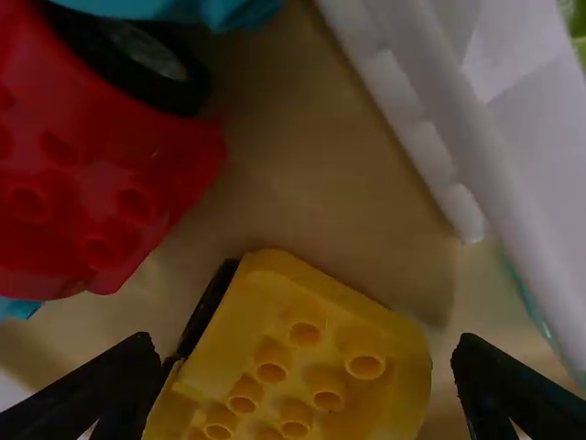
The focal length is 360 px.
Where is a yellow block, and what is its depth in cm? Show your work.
Pixel: (298, 357)
Endpoints: (198, 345), (427, 345)
Span in pixels = 427 − 198 = 229 px
Actual span ≈ 6.0 cm
Distance from the camera = focal length × actual span / span in pixels = 360 × 6.0 / 229 = 9.4 cm
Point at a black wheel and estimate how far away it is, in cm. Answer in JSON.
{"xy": [137, 55], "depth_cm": 6.3}
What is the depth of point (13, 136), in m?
0.07
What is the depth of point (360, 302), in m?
0.09
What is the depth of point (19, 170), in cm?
7.4
